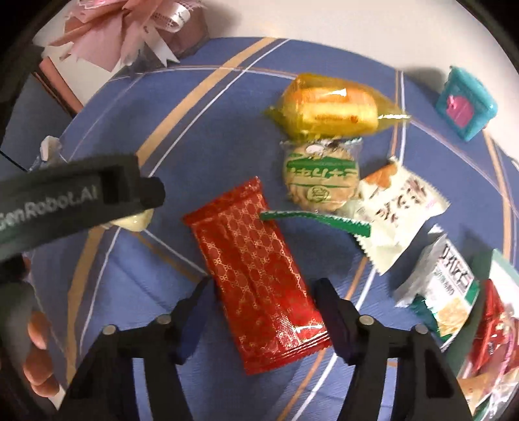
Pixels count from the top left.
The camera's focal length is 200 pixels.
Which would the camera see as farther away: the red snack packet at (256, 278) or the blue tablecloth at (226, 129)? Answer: The blue tablecloth.
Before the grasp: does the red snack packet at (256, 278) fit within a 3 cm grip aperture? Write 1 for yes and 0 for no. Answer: 0
